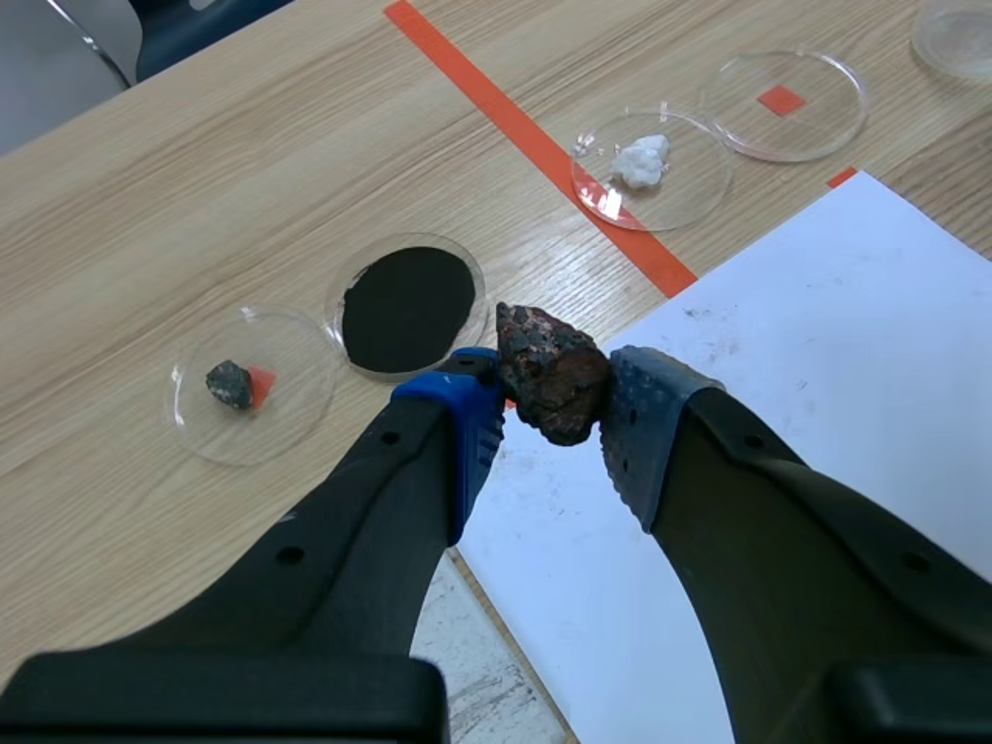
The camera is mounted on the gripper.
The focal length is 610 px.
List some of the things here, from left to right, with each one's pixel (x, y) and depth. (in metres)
dark gray rock: [230, 383]; 0.310 m
clear petri dish: [301, 360]; 0.333 m
black powder: [406, 310]; 0.334 m
white rock: [642, 163]; 0.343 m
clear petri dish: [696, 179]; 0.351 m
clear petri dish: [769, 106]; 0.367 m
white paper sheet: [859, 329]; 0.298 m

